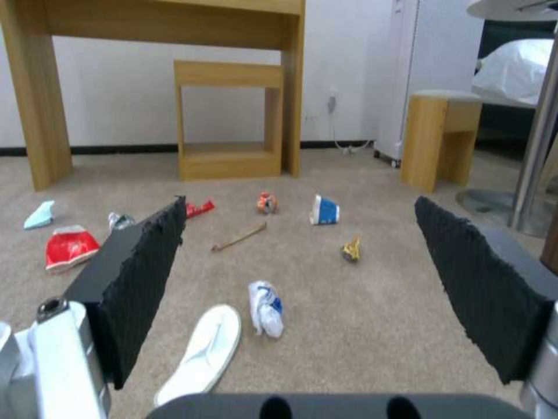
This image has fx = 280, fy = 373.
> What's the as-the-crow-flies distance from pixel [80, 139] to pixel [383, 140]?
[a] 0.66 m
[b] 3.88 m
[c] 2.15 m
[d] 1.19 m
c
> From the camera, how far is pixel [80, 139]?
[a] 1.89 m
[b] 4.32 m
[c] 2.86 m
a
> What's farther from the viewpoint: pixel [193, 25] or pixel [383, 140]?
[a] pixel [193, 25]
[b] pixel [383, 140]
b
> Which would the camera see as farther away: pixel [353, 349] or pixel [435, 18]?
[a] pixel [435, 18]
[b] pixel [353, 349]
a
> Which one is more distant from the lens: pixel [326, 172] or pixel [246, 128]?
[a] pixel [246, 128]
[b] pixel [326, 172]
a
